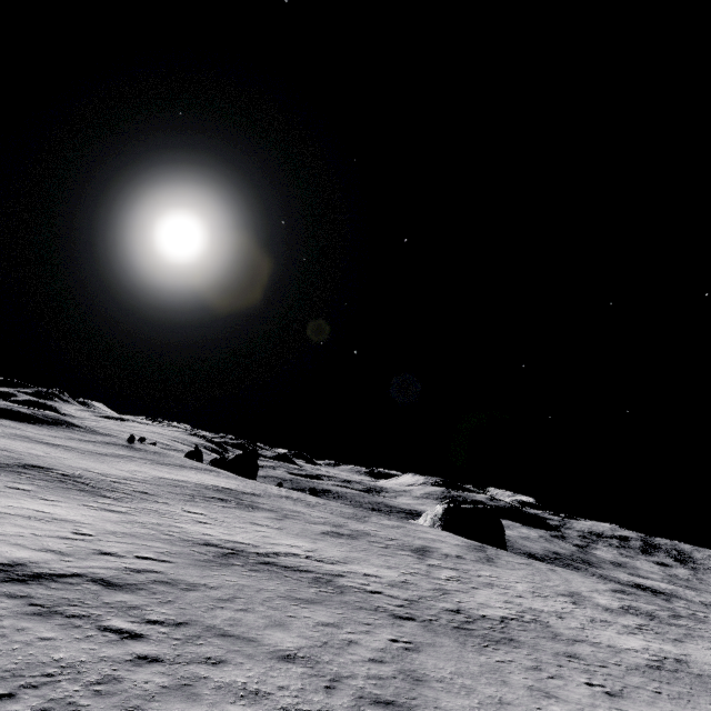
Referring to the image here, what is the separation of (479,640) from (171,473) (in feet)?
136

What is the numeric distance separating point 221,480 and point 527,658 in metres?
45.4

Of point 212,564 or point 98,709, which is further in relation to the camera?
point 212,564

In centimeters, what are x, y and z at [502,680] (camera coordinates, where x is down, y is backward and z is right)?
(945, -1034, 428)

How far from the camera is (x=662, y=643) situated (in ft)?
61.3

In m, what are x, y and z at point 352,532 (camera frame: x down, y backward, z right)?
(16.45, -33.00, -0.26)

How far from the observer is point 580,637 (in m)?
16.7

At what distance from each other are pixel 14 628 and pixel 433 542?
3740cm

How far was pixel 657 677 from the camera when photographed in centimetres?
1374

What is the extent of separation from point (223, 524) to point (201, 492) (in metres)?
13.6

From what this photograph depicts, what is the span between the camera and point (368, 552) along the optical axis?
83.7 ft

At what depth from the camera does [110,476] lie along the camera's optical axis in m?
31.7

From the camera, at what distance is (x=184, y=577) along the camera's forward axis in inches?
490

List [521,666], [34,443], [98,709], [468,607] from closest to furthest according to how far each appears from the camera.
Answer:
1. [98,709]
2. [521,666]
3. [468,607]
4. [34,443]

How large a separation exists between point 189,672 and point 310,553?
14.5 m

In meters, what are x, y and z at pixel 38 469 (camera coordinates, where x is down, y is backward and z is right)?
(8.62, -26.92, -24.02)

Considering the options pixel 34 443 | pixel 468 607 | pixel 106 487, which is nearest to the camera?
pixel 468 607

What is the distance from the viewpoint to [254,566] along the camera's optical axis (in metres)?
15.8

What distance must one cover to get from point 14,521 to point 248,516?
16.7m

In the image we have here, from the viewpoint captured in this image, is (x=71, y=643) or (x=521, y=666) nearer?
(x=71, y=643)

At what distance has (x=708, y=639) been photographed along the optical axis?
71.2 feet

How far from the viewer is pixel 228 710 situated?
6430 mm

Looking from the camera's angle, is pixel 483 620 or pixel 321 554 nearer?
pixel 483 620
